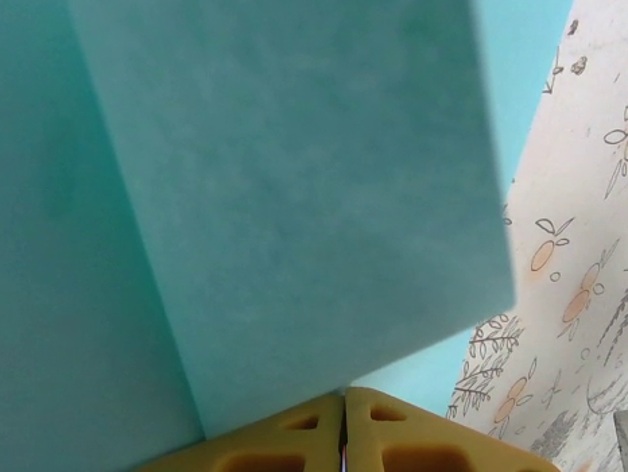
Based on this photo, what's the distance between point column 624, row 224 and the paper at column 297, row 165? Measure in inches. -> Around 4.9 inches.
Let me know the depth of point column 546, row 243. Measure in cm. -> The depth is 11.8 centimeters.
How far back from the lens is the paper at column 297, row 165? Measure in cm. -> Somewhere near 6.1 centimeters.
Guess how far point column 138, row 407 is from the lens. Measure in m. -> Roughly 0.065 meters from the viewpoint.
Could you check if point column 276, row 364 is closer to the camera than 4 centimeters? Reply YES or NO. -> NO.
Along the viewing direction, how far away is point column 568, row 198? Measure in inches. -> The camera is 4.5 inches from point column 568, row 198.
